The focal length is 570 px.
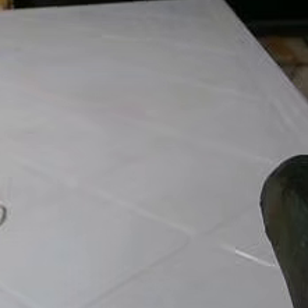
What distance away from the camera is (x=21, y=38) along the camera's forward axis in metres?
0.824

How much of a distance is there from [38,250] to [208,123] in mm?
222

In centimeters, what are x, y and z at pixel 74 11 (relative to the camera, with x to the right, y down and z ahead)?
(-12.9, -23.1, 90.7)

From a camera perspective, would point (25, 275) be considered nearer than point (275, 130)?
Yes

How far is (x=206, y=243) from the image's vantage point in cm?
36.4

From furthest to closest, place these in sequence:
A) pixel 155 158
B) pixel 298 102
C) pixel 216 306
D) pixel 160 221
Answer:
pixel 298 102, pixel 155 158, pixel 160 221, pixel 216 306

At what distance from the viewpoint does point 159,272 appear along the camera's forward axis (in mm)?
340

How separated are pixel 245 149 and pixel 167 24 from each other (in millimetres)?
426

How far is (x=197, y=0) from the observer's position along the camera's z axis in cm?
93.1

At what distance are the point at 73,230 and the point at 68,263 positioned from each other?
3.4 centimetres

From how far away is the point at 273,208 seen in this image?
105mm

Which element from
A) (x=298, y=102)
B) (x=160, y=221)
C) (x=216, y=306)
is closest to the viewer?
(x=216, y=306)

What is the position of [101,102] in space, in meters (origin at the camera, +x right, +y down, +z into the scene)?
(-0.054, -0.051, 0.566)

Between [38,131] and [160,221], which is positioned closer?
[160,221]

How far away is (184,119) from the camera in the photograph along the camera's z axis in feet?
1.738

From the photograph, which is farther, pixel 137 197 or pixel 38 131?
pixel 38 131

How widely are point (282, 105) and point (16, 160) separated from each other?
25.7 centimetres

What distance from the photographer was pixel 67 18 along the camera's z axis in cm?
88.4

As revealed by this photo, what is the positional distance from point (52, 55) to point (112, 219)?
1.407 ft

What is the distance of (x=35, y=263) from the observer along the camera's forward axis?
0.345 meters

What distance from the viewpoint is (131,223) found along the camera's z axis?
384 millimetres

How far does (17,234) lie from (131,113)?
0.204 meters

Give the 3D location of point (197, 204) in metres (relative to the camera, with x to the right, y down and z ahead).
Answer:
(0.029, 0.035, 0.404)
